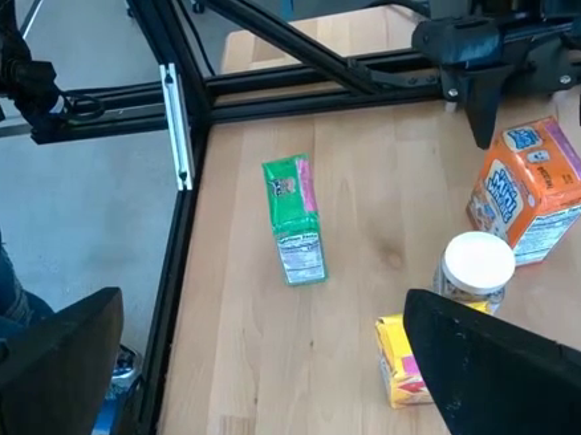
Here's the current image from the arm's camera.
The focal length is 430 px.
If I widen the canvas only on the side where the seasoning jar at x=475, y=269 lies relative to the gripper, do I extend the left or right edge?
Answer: Right
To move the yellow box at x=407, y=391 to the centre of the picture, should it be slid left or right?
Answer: Left
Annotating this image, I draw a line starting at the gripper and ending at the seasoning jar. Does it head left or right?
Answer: Right
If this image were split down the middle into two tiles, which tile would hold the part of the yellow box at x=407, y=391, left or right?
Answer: Right
